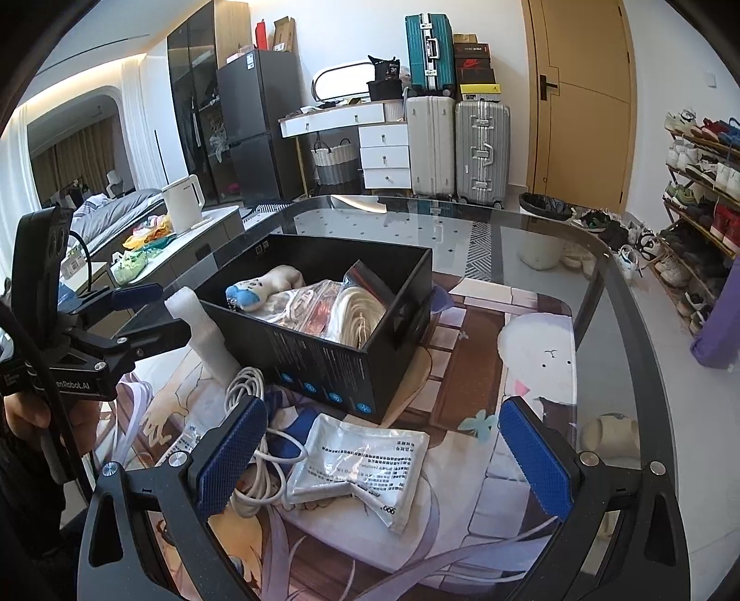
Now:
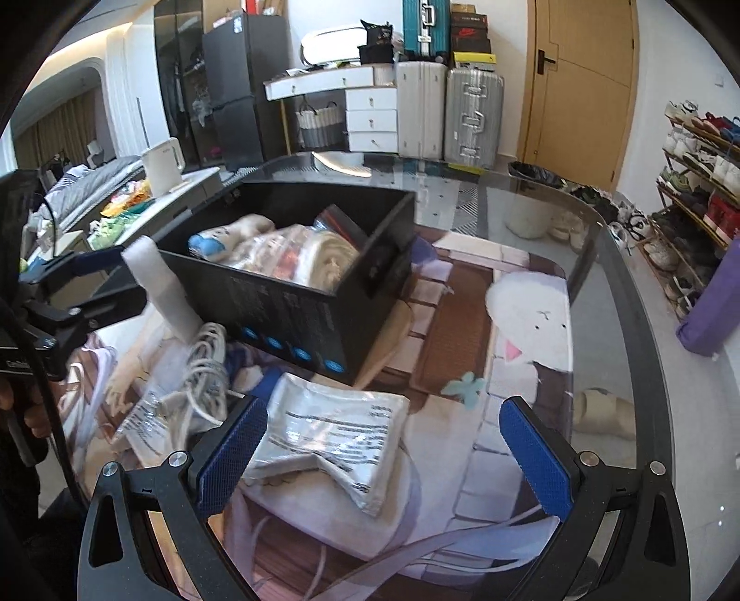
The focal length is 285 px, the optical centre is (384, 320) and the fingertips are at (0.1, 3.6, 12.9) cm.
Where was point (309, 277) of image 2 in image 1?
[340, 330]
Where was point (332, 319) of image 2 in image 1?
[364, 371]
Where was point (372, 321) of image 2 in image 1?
[396, 368]
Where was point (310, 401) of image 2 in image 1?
[342, 438]
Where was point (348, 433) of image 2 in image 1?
[376, 465]
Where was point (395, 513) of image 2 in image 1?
[417, 532]
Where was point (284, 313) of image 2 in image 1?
[321, 363]
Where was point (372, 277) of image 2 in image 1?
[396, 329]
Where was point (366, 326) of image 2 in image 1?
[392, 373]
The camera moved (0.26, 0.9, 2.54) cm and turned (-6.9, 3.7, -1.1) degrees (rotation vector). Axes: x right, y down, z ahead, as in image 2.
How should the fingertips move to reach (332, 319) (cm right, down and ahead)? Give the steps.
In image 1: (364, 371)
Lens distortion: small
With the camera's turn undone = (364, 371) rotated by (6.9, -3.7, 1.1) degrees = (345, 336)
Parallax in y = 336 − 319 = 17 px
Pixels from centre = 336 − 320 = 16 px
Depth = (focal length × move down − pixels from centre × move ahead) / parallax = (285 × 0.9 − 16 × 2.54) / 17 = (256.5 − 40.64) / 17 = 215.86 / 17 = 12.7 cm
Right of the camera = (x − centre x) × depth / focal length = (332 − 384) × 12.7 / 285 = -2.3 cm
Down from the camera = (y − centre y) × depth / focal length = (319 − 320) × 12.7 / 285 = 0.0 cm
From the fingertips = (right, down, depth) − fingertips = (-2.3, 0.0, 12.7) − (0.1, 3.6, 12.9) = (-2.4, -3.6, -0.2) cm
Between the fingers? no
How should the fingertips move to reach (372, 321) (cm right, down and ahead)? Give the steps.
In image 1: (396, 368)
Lens distortion: too large to triangulate
Depth ≈ 16.9 cm
Right of the camera = (x − centre x) × depth / focal length = (372 − 384) × 16.9 / 285 = -0.7 cm
Down from the camera = (y − centre y) × depth / focal length = (321 − 320) × 16.9 / 285 = 0.1 cm
From the fingertips = (right, down, depth) − fingertips = (-0.7, 0.1, 16.9) − (0.1, 3.6, 12.9) = (-0.8, -3.5, 4.0) cm
Between the fingers? no
